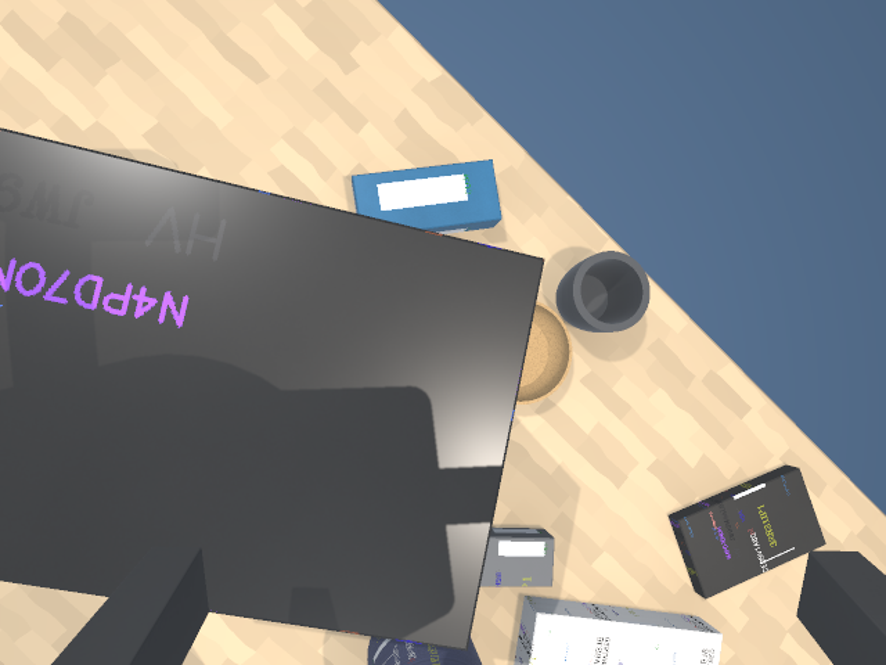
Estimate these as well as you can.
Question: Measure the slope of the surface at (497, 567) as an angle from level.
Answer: 0°

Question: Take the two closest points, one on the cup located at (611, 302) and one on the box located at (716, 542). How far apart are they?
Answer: 13.5 centimetres

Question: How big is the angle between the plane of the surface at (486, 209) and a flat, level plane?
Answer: 0°

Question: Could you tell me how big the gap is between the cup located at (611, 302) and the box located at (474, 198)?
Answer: 5.4 centimetres

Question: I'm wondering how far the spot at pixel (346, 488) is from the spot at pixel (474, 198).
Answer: 27.0 centimetres

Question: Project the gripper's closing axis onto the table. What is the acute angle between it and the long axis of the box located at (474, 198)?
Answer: 10°

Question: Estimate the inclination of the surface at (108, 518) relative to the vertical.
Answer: 90°

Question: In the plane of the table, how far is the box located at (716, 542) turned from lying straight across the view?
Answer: 20°

